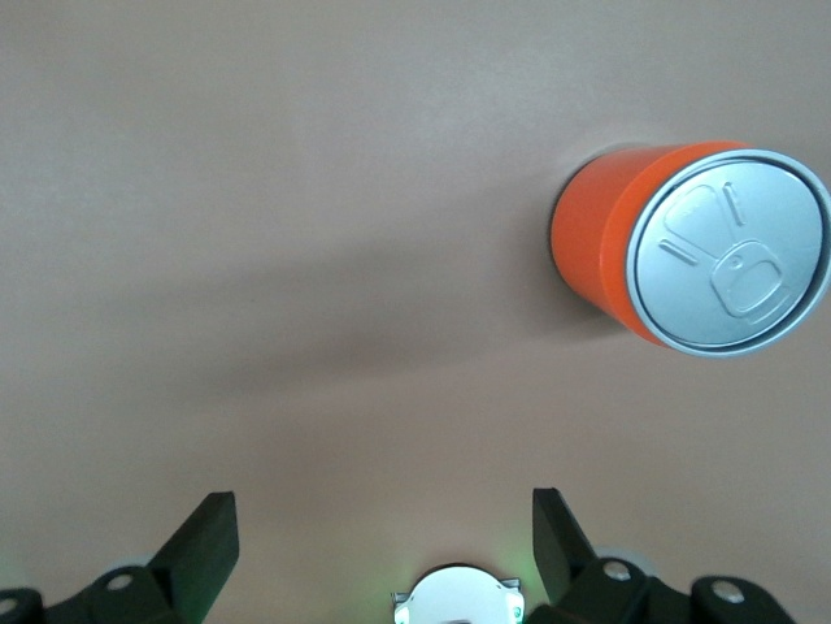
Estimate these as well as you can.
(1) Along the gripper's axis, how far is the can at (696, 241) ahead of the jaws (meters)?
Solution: 0.232 m or so.
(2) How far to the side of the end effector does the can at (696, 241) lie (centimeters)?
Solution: About 22.8 cm right.
